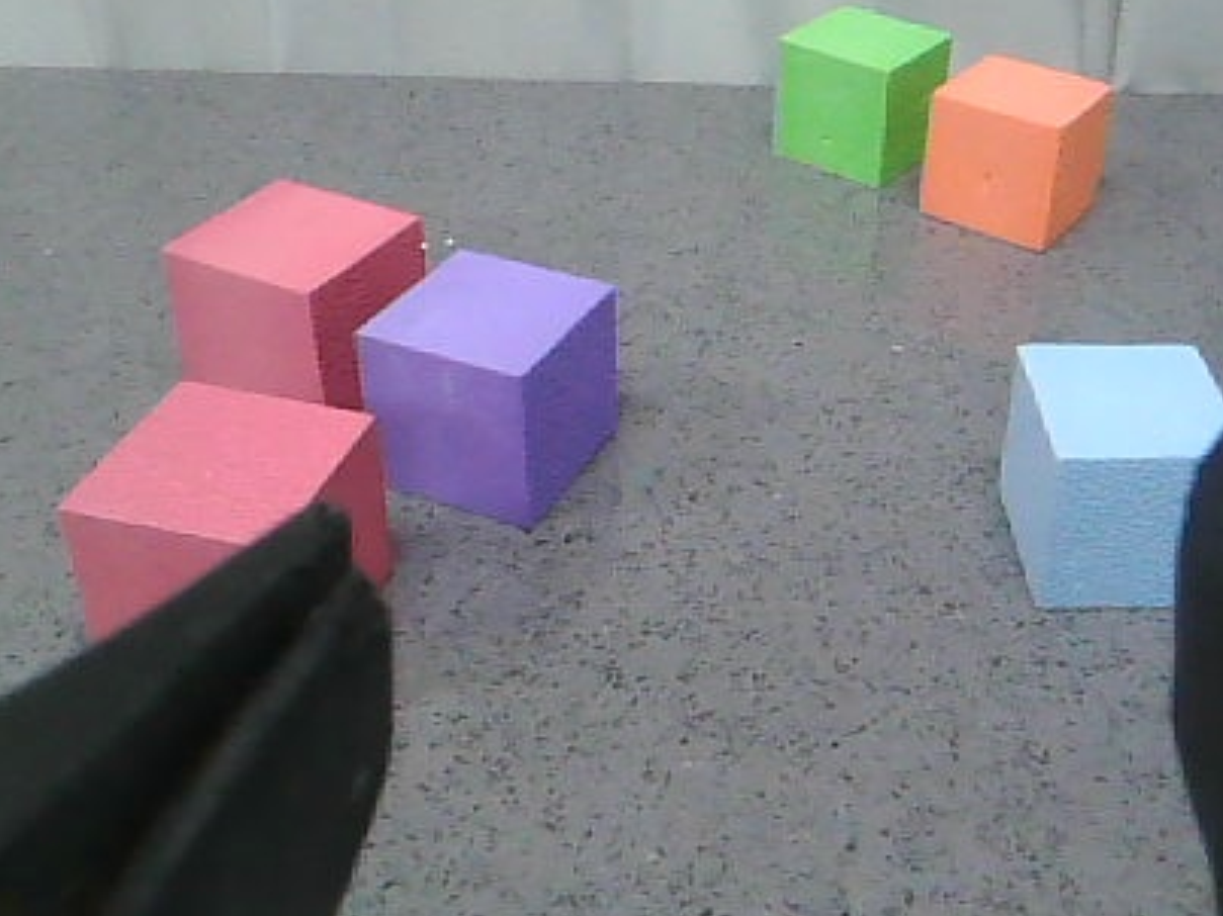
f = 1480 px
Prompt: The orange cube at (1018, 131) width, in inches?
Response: 3.1 inches

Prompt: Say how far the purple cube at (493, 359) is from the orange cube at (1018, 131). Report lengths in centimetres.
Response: 26.8 centimetres

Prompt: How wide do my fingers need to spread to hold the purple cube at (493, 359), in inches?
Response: 3.6 inches

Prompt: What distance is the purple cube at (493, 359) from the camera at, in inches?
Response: 17.9 inches

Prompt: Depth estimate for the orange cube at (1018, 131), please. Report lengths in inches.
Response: 24.8 inches

